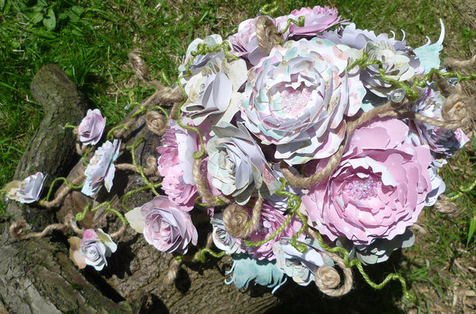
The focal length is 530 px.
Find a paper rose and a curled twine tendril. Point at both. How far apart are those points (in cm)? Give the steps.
Paper rose: at (372, 186), depth ≈ 39.7 cm
Curled twine tendril: at (356, 264), depth ≈ 41.5 cm
Difference in the image plane ≈ 6.3 cm
Depth difference = 41.5 − 39.7 = 1.8 cm
Total distance = √(difference in the image plane² + depth difference²) = √(6.3² + 1.8²) = 6.6 cm
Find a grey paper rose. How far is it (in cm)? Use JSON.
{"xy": [239, 164], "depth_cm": 38.1}
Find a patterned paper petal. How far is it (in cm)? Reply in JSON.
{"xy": [255, 273], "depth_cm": 48.6}
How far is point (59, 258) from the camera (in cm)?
51.6
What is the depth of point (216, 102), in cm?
40.5
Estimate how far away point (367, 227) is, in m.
0.404
